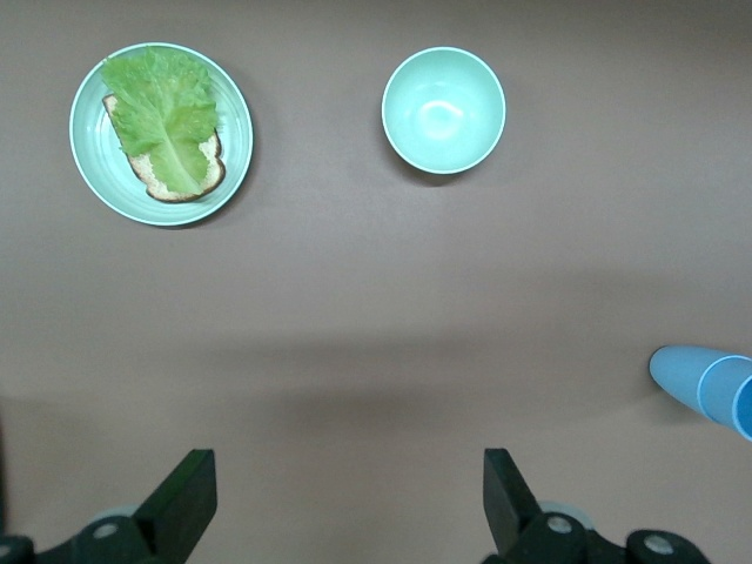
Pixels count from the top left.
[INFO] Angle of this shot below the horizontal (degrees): 84
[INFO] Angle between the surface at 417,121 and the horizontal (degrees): 12
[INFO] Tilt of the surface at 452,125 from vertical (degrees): 81
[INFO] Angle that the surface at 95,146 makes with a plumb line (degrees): 67
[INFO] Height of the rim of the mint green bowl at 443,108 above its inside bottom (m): 0.040
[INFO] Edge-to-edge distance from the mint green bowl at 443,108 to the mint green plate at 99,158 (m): 0.145
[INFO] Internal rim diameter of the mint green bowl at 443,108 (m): 0.123
